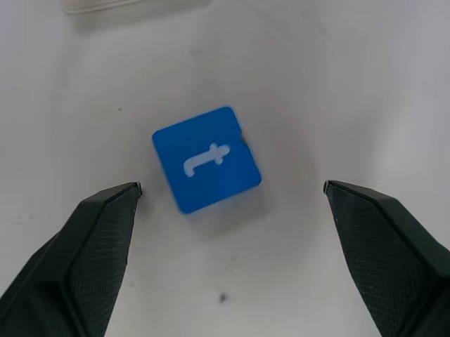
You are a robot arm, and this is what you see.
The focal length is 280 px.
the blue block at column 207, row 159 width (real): 3.0 cm
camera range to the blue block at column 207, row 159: 9.8 cm
